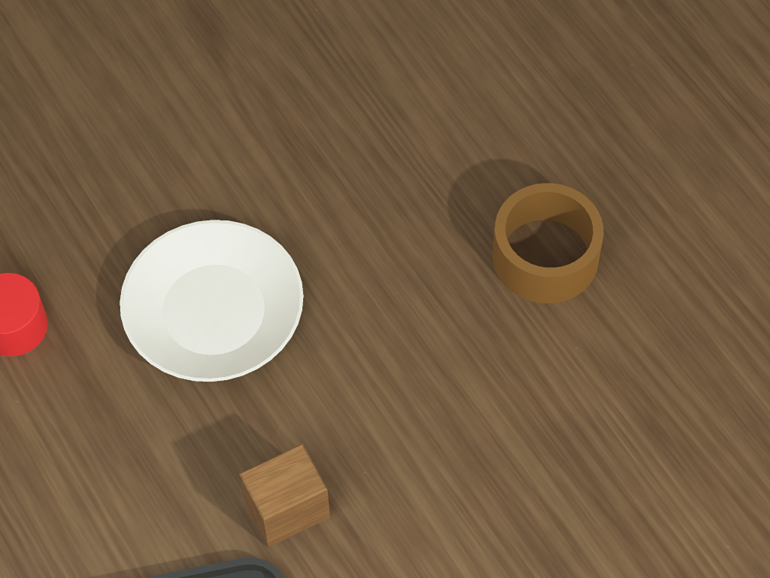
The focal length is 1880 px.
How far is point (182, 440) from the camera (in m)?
1.582
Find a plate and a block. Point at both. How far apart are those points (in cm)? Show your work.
Plate: pixel (211, 300), depth ~ 164.2 cm
Block: pixel (285, 495), depth ~ 149.0 cm
Offset in the image plane ~ 17.0 cm
Depth offset = 164.2 - 149.0 = 15.2 cm
Distance = sqrt(offset in the image plane**2 + depth offset**2) = sqrt(17.0**2 + 15.2**2) = 22.8 cm
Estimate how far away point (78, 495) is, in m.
1.559
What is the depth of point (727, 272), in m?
1.655
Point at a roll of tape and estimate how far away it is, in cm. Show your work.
Pixel: (554, 209)
Opposite edges: (536, 302), (557, 184)
Apparent size = sqrt((557 - 536)**2 + (302 - 184)**2) = 120 px
Real size ~ 10.5 cm
Distance from the camera = focal length * real size / apparent size = 1880 * 10.5 / 120 = 164.5 cm
